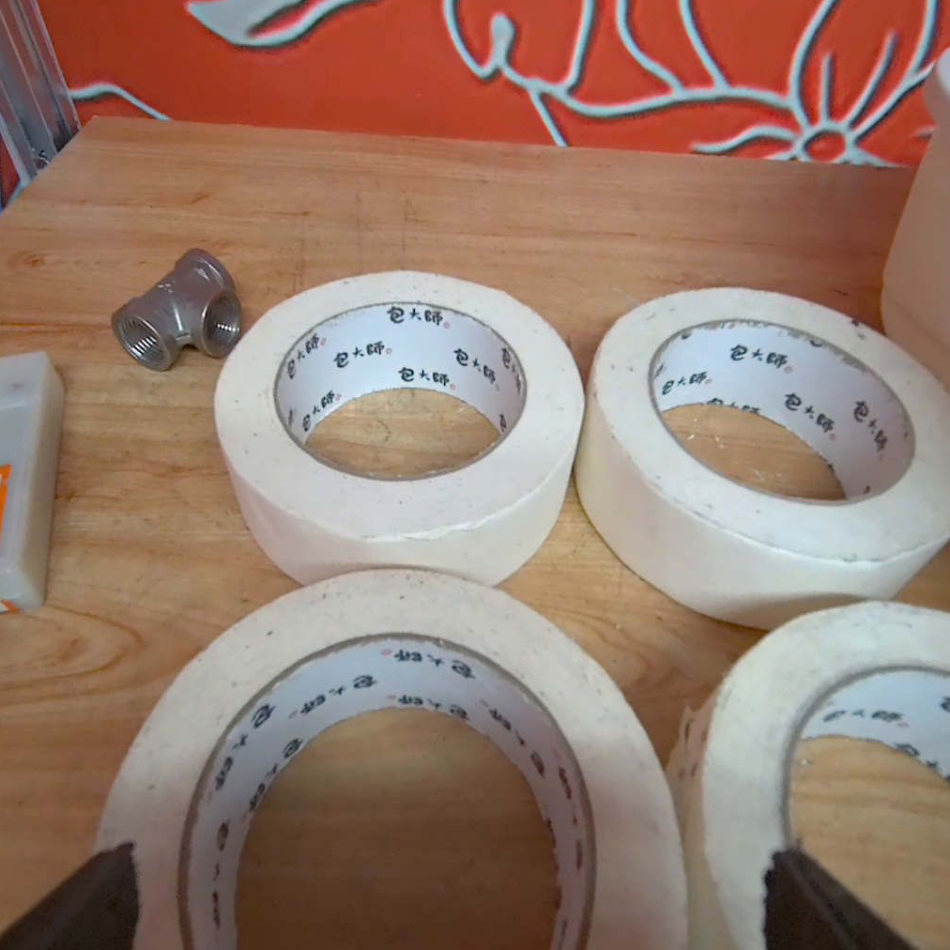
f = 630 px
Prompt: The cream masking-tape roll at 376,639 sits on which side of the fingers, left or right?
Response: left

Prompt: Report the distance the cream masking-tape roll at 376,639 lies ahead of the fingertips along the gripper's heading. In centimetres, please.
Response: 6.0

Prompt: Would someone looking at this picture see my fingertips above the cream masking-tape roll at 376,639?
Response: no

